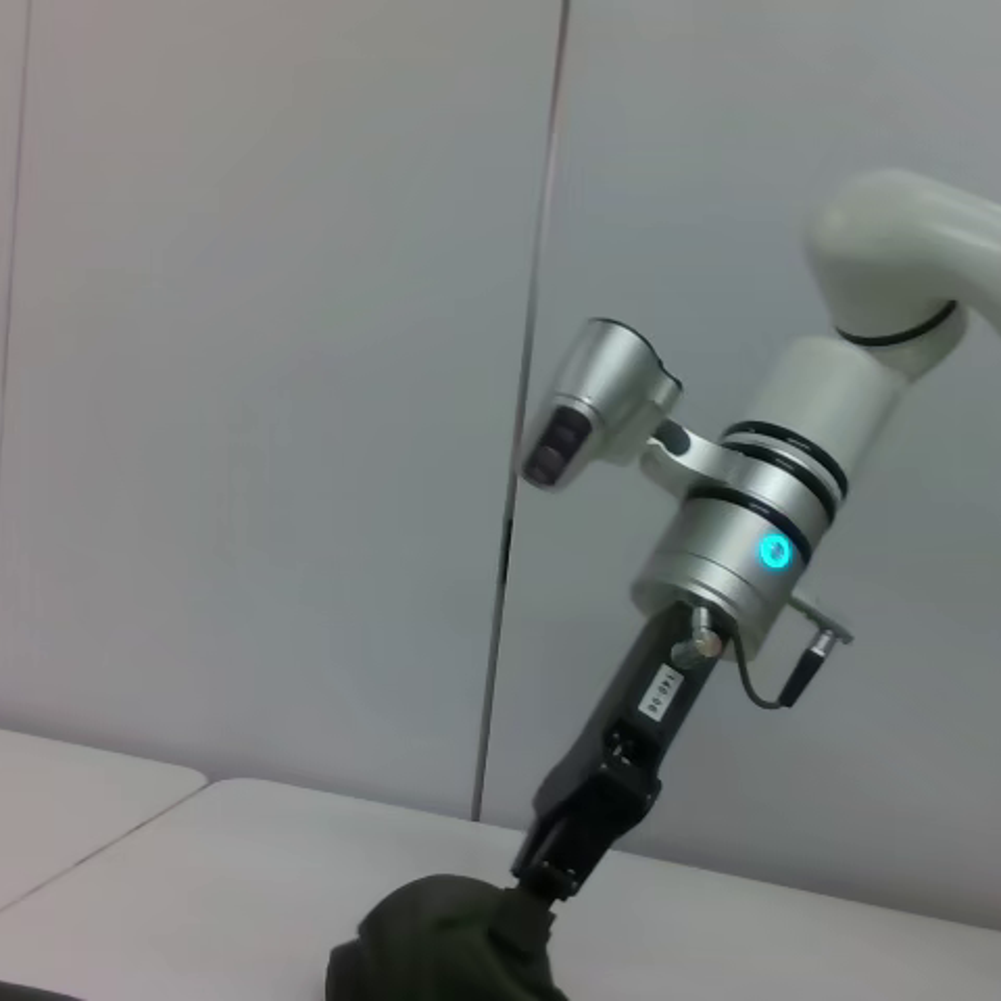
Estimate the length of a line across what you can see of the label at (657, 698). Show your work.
Real size: about 2.3 cm
Endpoints: (648, 716), (673, 668)
Size in pixels = sqrt((673 - 648)^2 + (716 - 668)^2) = 54 px
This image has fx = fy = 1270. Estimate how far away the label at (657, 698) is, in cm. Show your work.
Distance from the camera = focal length * real size / size in pixels = 1270 * 2.3 / 54 = 54.1 cm
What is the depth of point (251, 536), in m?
0.892
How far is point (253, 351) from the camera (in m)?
0.880
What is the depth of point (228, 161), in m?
0.874
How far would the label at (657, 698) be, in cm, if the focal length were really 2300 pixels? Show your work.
Distance from the camera = focal length * real size / size in pixels = 2300 * 2.3 / 54 = 98.0 cm
